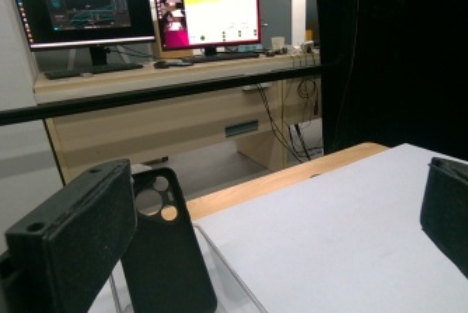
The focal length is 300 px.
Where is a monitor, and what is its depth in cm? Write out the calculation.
Pixel: (208, 16)
Edges: (157, 18), (259, 18)
Size in the image = 259 - 157 = 102 px
Actual size ≈ 59.0 cm
Depth = focal length · actual size / size in the image = 300 · 59.0 / 102 = 173.5 cm
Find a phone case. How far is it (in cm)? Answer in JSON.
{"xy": [166, 274], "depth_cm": 31.3}
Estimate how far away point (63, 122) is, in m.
1.258
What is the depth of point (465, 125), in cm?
119.7
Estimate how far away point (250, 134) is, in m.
1.735
